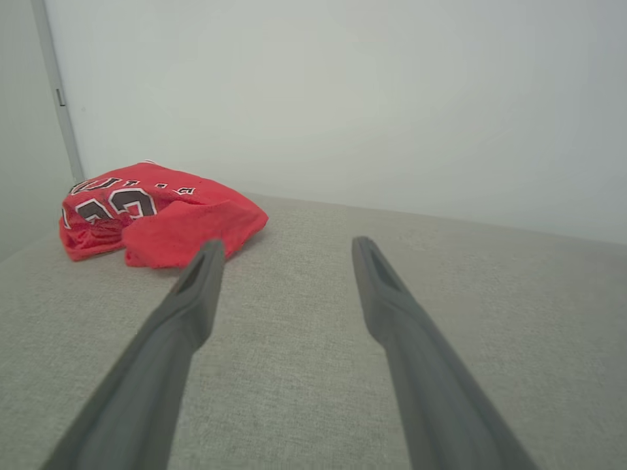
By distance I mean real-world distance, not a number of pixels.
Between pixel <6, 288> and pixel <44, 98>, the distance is 0.541 m.
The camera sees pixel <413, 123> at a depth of 0.625 m.
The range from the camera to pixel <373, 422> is 0.215 m.
